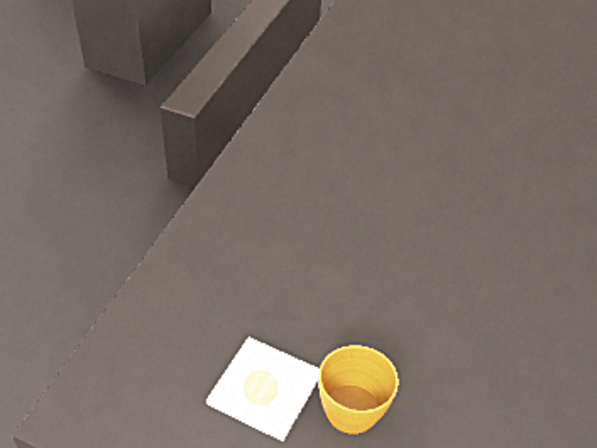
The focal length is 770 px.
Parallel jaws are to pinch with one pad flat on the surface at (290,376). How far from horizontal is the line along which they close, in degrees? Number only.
90

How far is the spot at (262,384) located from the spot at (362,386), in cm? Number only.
10.4

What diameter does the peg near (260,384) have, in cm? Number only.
3.5

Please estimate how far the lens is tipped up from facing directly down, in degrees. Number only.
44

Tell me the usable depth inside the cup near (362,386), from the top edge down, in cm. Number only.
5.6

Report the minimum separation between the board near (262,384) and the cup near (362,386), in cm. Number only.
1.7

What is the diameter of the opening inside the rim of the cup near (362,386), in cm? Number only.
7.2

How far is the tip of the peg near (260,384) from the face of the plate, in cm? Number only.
1.2

